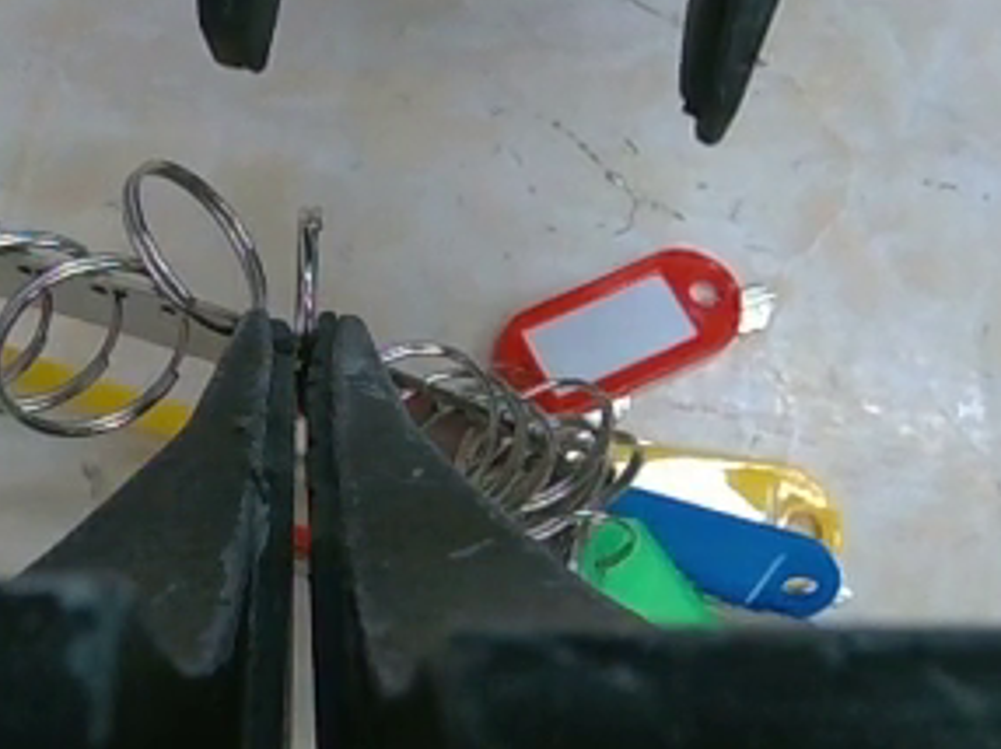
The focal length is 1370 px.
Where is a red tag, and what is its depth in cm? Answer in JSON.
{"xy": [652, 316], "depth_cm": 25.8}
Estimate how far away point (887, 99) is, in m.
0.277
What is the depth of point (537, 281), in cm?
26.4
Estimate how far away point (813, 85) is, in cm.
27.9
